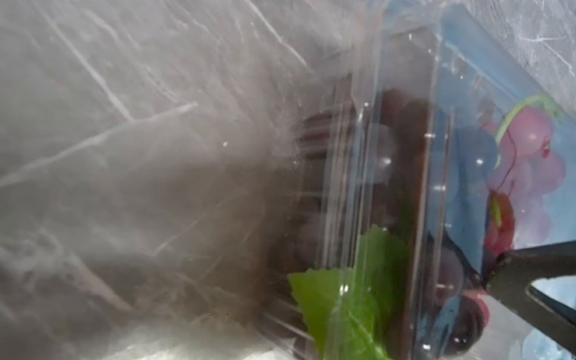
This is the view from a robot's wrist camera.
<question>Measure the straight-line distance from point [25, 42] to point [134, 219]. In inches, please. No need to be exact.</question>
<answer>2</answer>
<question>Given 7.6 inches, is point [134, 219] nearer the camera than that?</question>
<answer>Yes</answer>
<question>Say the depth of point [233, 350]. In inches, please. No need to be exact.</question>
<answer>6</answer>
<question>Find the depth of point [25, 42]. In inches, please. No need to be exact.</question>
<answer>4</answer>
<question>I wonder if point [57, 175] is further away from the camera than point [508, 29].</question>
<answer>No</answer>
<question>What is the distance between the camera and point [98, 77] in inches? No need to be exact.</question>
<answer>5</answer>
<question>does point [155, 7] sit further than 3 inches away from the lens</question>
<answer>Yes</answer>
